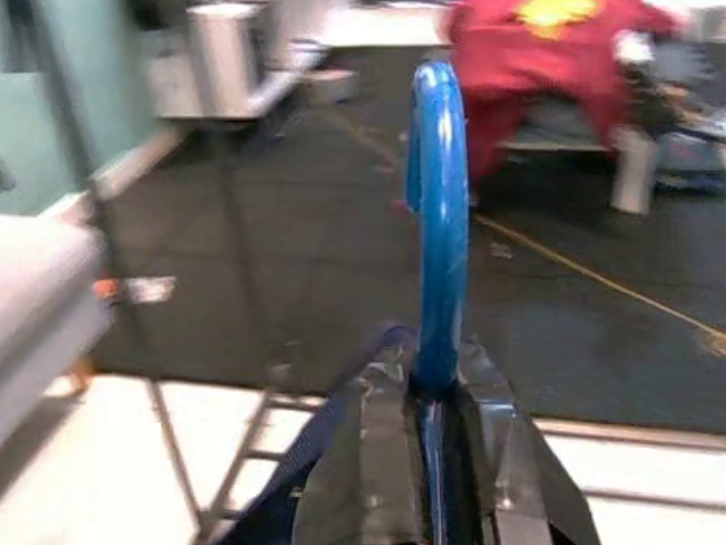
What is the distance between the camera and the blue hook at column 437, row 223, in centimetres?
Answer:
7.7
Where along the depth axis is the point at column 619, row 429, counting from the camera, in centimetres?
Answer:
106.7
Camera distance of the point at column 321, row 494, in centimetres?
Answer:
7.4
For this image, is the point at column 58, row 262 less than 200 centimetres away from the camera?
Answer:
yep
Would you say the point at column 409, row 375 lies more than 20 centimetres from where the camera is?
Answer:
nope
